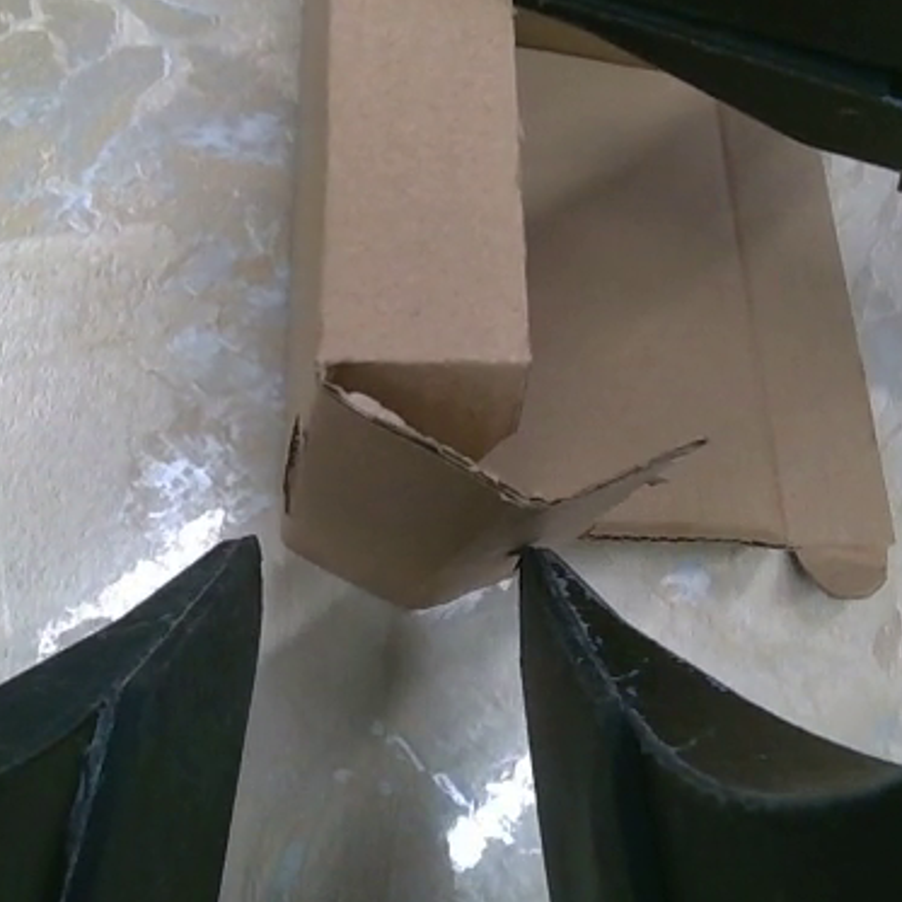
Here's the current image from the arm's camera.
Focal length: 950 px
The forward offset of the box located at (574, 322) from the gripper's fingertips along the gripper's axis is 2.9 inches.
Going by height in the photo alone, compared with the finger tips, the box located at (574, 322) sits higher.
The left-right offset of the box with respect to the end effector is 1.5 inches right.
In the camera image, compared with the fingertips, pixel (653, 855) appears lower.
